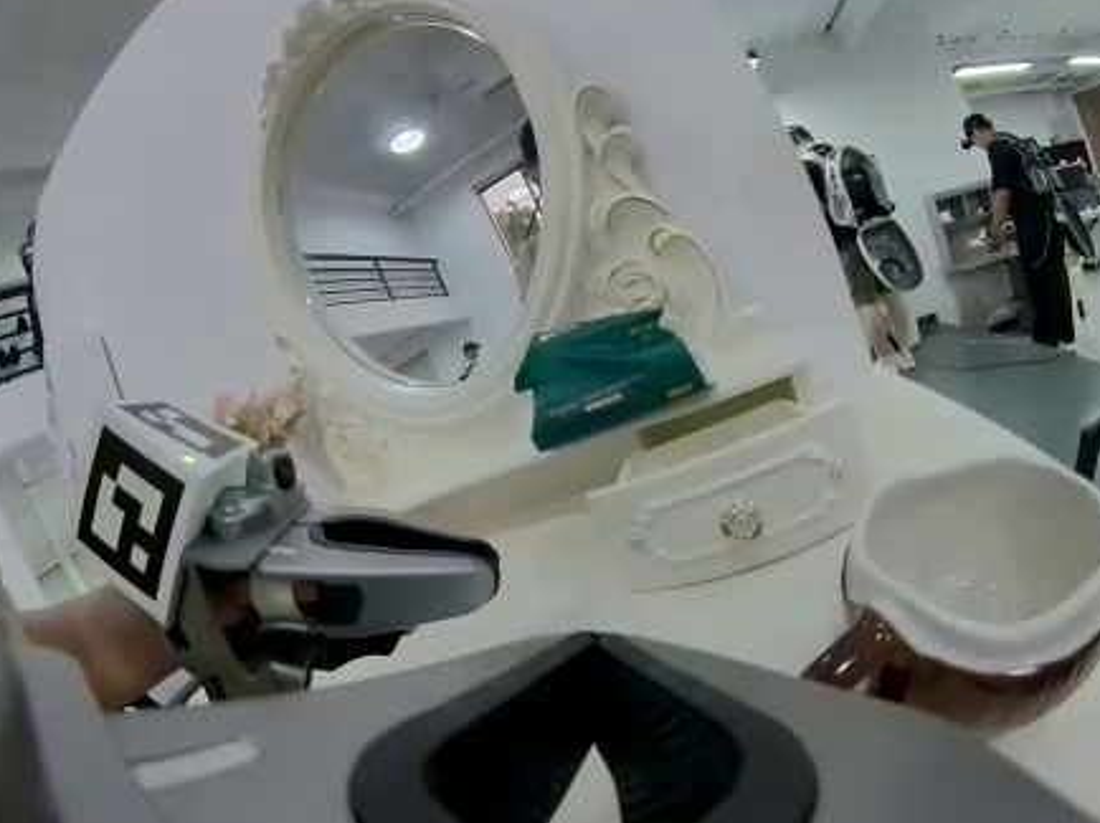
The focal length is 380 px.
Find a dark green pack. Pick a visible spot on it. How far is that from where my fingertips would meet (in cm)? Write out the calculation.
Where the fingertips would meet: pixel (572, 631), depth: about 10.7 cm
Dark green pack: pixel (599, 381), depth: about 29.4 cm
Forward = object depth - fingertip depth = 29.4 - 10.7 = 18.7 cm
Right of the fingertips: about 0.9 cm
Down from the fingertips: about -10.8 cm
Straight-line distance = sqrt(forward^2 + right^2 + down^2) = sqrt(18.7^2 + 0.9^2 + (-10.8)^2) = 21.6 cm
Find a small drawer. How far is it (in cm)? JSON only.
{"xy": [743, 510], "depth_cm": 19.6}
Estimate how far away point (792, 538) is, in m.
0.209
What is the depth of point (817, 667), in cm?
8.9
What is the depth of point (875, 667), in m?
0.083
